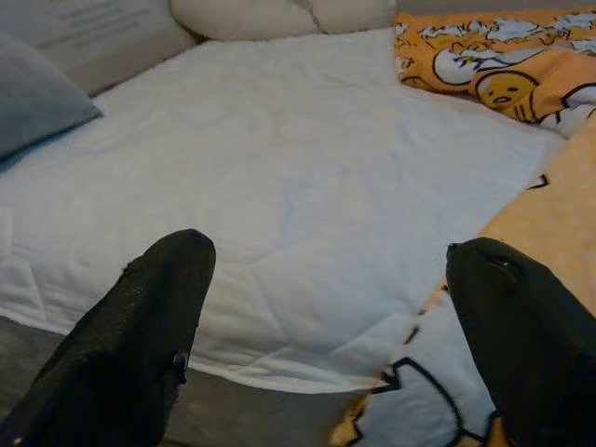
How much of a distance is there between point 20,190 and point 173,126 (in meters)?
0.278

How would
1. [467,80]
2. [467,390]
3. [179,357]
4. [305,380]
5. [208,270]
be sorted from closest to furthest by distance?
[179,357]
[208,270]
[467,390]
[305,380]
[467,80]

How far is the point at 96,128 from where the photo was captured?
2.530ft

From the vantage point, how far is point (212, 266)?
106 millimetres

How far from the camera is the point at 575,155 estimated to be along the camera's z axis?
439mm

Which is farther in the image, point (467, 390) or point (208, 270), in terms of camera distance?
point (467, 390)

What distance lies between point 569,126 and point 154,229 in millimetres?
565

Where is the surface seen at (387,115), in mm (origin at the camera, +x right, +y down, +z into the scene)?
(152, -190, 664)

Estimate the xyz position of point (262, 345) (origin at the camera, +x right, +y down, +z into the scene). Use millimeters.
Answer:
(-38, 121, 384)

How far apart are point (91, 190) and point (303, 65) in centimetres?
62.7

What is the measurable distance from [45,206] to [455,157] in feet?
1.919

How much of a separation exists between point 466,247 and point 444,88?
0.687 metres

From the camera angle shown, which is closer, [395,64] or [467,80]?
[467,80]

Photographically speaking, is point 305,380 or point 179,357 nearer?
point 179,357

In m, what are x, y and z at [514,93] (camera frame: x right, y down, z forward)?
(0.329, -0.202, 0.583)

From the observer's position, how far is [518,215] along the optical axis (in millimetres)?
385

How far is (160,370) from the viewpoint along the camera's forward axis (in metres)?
0.069

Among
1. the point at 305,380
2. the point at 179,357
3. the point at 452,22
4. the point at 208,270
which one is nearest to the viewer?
the point at 179,357

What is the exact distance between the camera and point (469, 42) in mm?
956

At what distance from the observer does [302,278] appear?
393 millimetres

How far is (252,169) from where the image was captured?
1.853 ft

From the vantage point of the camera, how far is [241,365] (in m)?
0.393

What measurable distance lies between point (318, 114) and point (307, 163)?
0.190 metres
